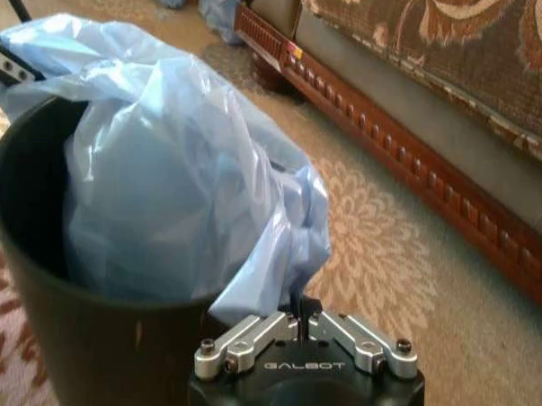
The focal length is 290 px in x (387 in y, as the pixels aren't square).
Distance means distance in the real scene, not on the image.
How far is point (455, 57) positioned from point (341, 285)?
359 mm

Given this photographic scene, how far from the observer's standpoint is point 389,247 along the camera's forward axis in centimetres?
65.9

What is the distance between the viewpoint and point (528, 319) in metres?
0.616

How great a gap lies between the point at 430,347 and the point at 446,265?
0.698 ft

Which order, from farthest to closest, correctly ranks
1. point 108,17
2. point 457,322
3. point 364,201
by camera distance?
point 108,17, point 364,201, point 457,322

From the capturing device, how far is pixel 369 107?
2.354ft

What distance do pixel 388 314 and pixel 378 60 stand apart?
1.401 feet

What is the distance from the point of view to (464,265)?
681 mm

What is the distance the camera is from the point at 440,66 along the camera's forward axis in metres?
0.510

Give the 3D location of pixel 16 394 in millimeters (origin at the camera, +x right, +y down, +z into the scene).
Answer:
(-288, 163, 337)

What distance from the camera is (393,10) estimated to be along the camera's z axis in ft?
1.822

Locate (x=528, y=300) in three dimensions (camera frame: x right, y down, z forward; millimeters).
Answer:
(594, 169, 652)

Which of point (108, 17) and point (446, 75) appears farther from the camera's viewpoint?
point (108, 17)

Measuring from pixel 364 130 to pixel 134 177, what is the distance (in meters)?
0.624

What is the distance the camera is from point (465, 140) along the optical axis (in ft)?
1.889

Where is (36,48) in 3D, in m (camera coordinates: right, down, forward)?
(-0.202, -0.100, 0.261)

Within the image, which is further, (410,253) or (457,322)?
(410,253)

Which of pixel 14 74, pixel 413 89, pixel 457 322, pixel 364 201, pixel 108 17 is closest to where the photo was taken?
pixel 14 74

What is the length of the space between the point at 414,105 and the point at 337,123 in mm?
206

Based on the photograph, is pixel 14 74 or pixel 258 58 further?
pixel 258 58

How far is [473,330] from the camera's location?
56.2 centimetres

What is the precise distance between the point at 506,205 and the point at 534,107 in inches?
6.93

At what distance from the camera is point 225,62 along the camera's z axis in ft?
3.537
